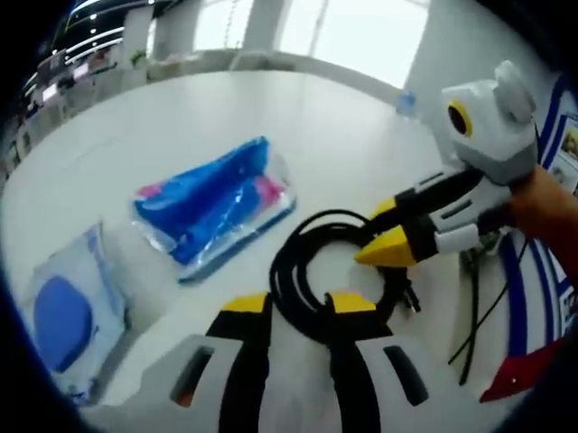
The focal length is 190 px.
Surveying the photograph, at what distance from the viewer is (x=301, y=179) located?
0.222 m

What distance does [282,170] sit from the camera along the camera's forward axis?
0.222 m

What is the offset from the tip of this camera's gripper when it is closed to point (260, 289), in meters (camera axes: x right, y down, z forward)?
(-0.023, 0.004, 0.001)

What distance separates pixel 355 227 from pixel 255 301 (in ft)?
0.376

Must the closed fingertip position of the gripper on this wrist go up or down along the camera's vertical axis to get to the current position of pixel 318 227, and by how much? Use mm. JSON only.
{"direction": "up", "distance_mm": 37}

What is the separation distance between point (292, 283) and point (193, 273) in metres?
0.070

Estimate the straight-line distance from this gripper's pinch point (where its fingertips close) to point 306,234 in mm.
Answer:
47

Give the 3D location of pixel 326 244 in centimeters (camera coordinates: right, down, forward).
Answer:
(2.6, 2.9, 16.4)

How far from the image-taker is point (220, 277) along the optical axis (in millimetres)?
123

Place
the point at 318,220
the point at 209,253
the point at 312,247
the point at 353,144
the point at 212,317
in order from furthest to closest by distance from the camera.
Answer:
the point at 353,144 → the point at 318,220 → the point at 312,247 → the point at 209,253 → the point at 212,317

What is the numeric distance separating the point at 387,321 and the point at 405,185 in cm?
23.3

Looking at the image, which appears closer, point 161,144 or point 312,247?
point 312,247

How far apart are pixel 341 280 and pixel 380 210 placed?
0.071 metres

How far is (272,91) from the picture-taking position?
0.538m

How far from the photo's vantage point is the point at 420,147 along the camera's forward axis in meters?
0.509

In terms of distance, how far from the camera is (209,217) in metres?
0.143

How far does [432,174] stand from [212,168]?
0.197m

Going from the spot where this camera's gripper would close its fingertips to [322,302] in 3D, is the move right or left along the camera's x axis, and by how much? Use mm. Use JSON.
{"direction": "right", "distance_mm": 21}

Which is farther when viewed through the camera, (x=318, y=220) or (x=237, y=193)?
(x=318, y=220)

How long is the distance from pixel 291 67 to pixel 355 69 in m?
0.811

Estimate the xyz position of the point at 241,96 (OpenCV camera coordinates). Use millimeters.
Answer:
(-152, -320, 444)

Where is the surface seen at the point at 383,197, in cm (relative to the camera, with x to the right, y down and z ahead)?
(11.6, -2.0, 23.7)

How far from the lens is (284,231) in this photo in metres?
0.165

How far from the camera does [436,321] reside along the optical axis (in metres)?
0.123

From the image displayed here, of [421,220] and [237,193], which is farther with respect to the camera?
[237,193]

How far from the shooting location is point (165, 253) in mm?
105

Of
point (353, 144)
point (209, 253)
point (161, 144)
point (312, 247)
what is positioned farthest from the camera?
point (353, 144)
